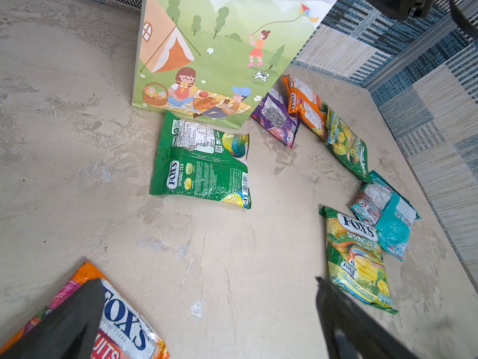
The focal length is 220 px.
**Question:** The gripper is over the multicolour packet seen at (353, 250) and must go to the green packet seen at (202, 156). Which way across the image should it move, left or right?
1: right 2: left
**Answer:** 2

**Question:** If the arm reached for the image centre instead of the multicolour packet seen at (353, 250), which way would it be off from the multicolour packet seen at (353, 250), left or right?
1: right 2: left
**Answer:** 2

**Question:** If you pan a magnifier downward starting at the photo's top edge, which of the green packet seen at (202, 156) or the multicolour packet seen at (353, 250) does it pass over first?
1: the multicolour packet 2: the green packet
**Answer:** 2

